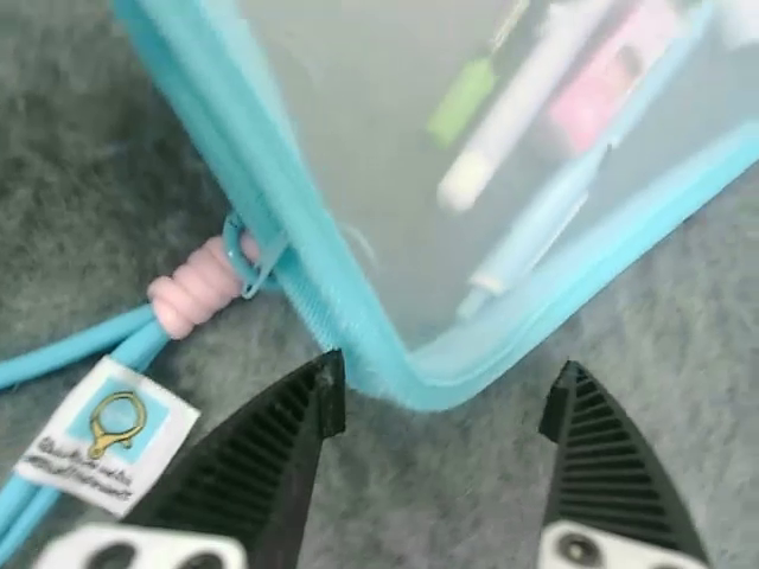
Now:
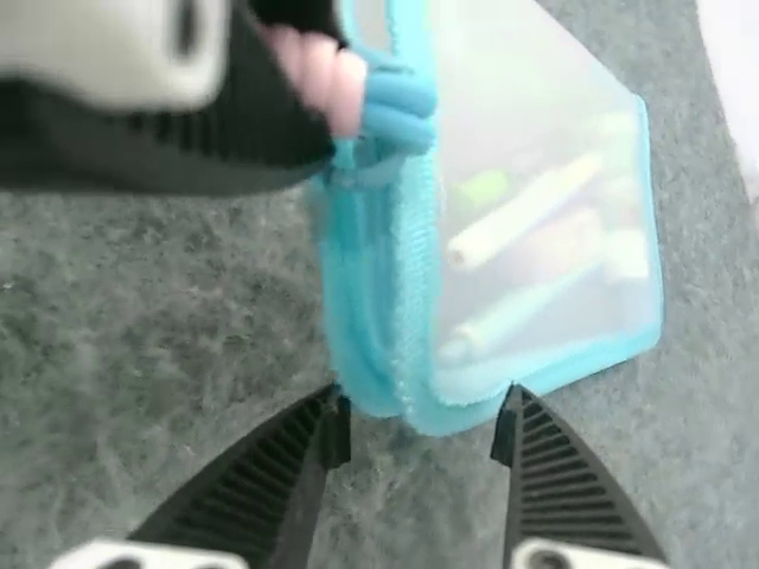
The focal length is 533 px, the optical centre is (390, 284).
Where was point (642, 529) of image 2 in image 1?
on the gripper
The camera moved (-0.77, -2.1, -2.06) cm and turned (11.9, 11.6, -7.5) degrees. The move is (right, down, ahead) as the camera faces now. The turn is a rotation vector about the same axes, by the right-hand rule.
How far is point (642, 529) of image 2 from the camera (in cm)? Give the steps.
Same point in image 1: it moves with the camera, so can't triangulate
Depth by eye ≈ 8.0 cm
